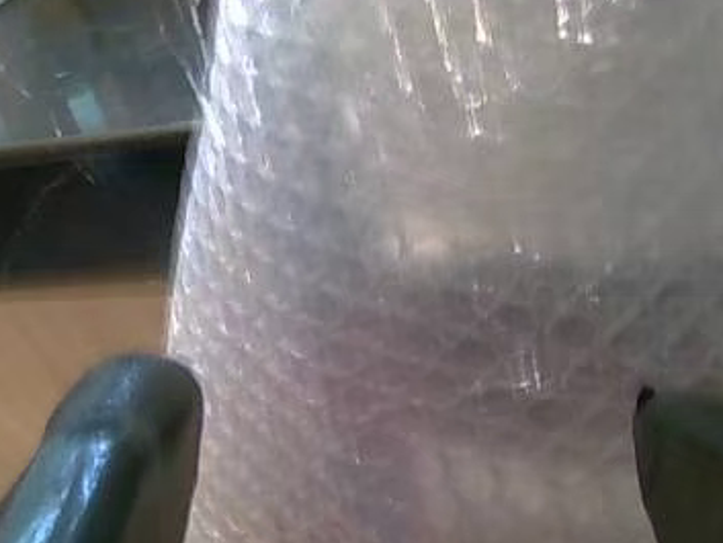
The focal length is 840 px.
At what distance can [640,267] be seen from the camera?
0.137m

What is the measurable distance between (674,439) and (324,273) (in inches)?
3.24

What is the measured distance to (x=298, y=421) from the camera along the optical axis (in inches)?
7.02

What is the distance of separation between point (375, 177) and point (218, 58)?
0.047m

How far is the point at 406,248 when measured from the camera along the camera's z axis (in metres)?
0.150

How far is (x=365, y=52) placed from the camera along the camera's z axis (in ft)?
0.455

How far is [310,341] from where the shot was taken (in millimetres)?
169

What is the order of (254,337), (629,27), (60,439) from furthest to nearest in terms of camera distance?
(254,337), (629,27), (60,439)

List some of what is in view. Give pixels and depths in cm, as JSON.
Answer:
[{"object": "bubble wrap", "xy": [566, 187], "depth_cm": 13.6}]

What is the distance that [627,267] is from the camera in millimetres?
138

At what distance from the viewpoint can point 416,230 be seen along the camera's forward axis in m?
0.148

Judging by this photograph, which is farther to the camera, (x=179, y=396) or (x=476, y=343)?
(x=476, y=343)

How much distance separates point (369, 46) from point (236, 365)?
8.0 cm

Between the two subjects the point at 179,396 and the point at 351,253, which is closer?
the point at 179,396

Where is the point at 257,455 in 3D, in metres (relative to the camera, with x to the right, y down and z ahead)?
(-0.023, 0.041, 0.188)

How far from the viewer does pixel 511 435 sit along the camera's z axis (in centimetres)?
15.8

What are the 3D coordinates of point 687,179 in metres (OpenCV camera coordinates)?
(0.051, -0.015, 0.132)

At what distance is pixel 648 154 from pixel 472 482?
0.240ft
